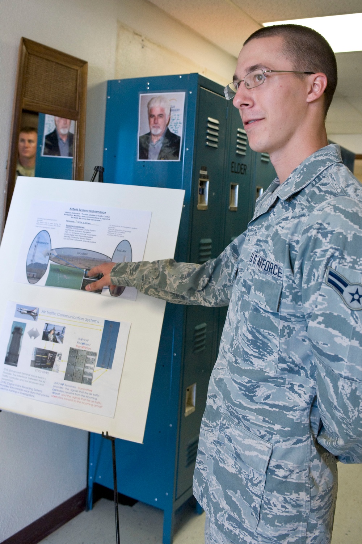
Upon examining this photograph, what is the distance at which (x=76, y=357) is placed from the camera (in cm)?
159

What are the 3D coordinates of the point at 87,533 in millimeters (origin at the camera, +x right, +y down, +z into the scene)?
(-447, 1247, 2217)

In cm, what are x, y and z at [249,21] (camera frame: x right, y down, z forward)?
(41, -148, 274)

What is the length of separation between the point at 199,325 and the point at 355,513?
1.43 m

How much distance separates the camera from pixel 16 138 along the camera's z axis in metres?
1.83

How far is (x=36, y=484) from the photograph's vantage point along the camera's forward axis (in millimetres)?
2117

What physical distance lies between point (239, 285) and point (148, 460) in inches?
56.4

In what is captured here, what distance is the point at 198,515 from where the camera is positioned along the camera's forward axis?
2461 mm

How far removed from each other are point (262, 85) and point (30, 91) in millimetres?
1140

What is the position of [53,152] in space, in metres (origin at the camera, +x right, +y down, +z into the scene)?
(-0.55, -0.51, 2.00)

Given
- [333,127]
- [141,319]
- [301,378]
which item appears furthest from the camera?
[333,127]

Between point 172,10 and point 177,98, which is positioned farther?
point 172,10

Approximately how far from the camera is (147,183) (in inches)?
85.0

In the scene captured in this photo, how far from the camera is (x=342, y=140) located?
287 inches

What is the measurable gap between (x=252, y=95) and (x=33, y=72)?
1130mm

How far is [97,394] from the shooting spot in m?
1.56

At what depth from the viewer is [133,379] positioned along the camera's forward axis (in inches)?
61.0

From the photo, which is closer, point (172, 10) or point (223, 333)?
point (223, 333)

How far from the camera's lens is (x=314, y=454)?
103cm

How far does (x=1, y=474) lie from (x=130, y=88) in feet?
5.92

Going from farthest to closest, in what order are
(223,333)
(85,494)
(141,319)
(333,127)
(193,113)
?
(333,127) > (85,494) > (193,113) > (141,319) > (223,333)

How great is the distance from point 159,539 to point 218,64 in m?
3.05
